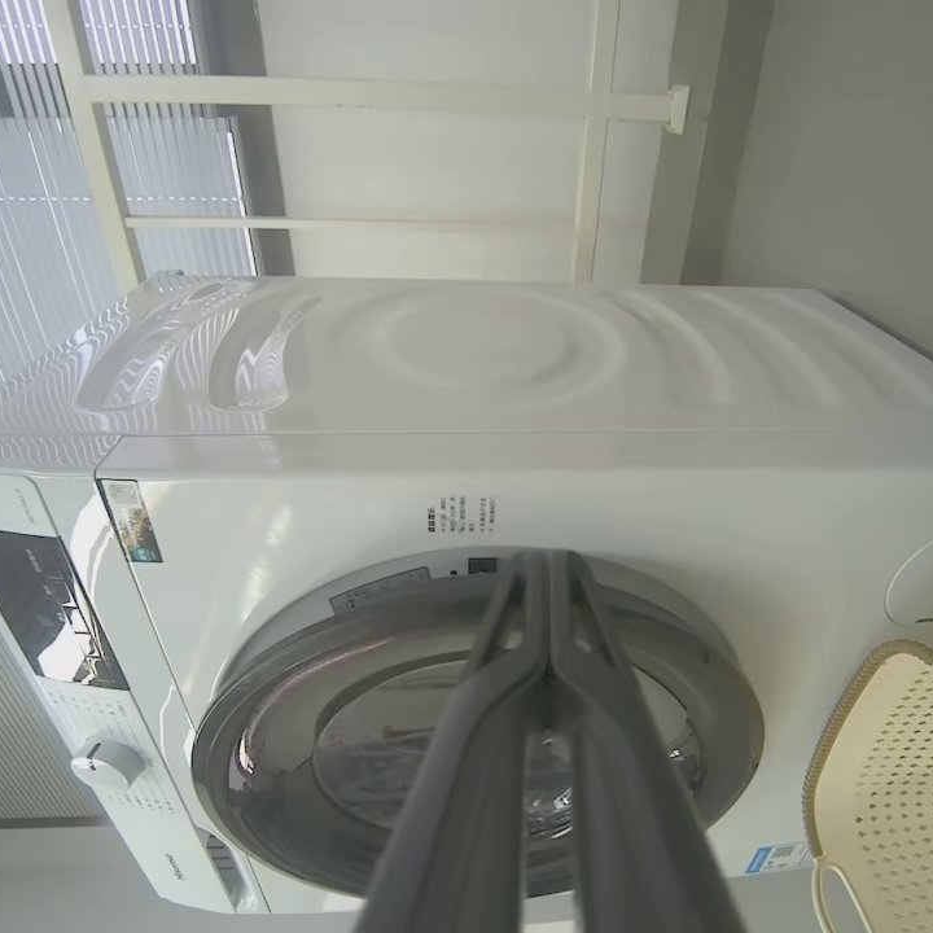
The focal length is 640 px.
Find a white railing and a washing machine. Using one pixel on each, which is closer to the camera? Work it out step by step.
White railing: pixel (598, 105), depth: about 112.4 cm
Washing machine: pixel (246, 490), depth: about 41.0 cm
Depths: 41.0 < 112.4
Closer: washing machine
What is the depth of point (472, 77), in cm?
113.4
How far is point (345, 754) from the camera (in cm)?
55.3
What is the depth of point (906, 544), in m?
0.496
